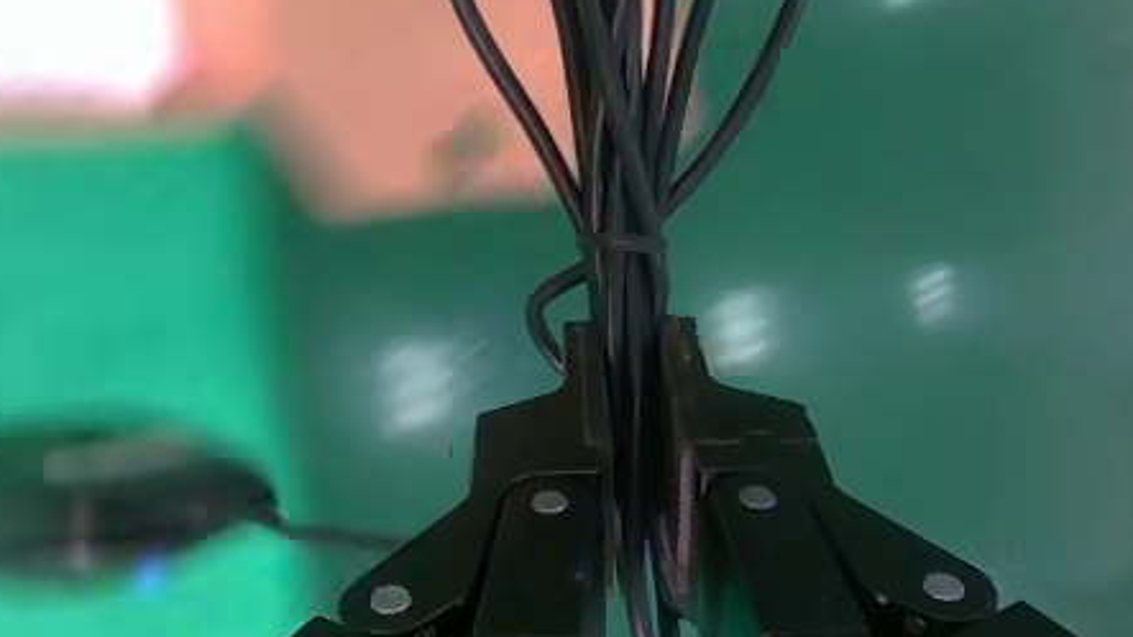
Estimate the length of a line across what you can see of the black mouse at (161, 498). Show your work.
Physical span ≈ 5.3 cm
Edges: (156, 419), (165, 559)
Span in pixels = √((165 − 156)² + (559 − 419)²) = 140 px
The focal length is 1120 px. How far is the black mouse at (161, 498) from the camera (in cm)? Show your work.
Distance from the camera = focal length × physical span ÷ span in pixels = 1120 × 5.3 ÷ 140 = 42.4 cm
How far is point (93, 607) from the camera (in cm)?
40.5
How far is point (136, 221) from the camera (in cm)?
41.1
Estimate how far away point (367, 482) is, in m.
0.486
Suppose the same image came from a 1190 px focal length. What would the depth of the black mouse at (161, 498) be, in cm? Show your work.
Distance from the camera = focal length × physical span ÷ span in pixels = 1190 × 5.3 ÷ 140 = 45.0 cm
